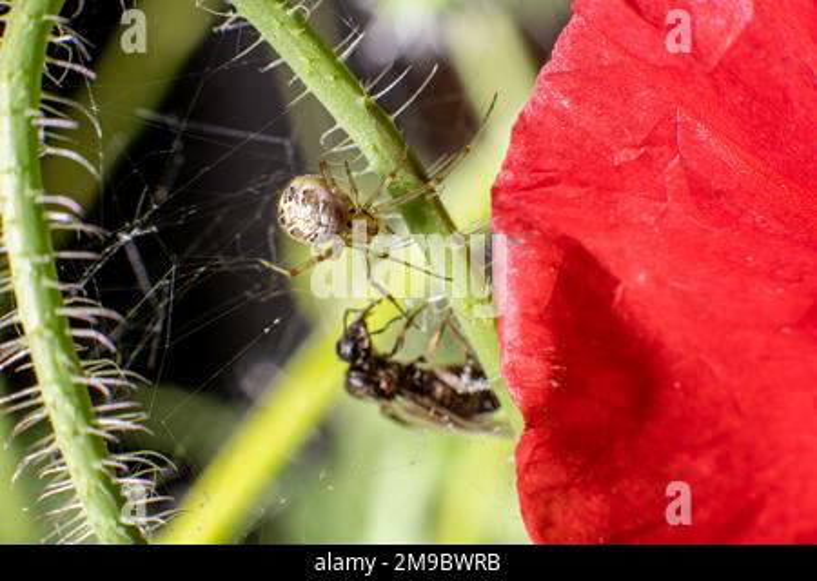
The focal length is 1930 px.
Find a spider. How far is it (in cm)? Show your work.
Pixel: (347, 211)
Endpoints: (262, 260), (492, 109)
Size in the image = sqrt((492 - 262)^2 + (260 - 109)^2) = 275 px
Physical size: about 1.0 cm
Depth = focal length * physical size / size in the image = 1930 * 1.0 / 275 = 7.0 cm
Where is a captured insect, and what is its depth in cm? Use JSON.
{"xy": [418, 382], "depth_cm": 7.7}
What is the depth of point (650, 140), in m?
0.061
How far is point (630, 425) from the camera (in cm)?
5.8
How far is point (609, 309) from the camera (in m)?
0.059
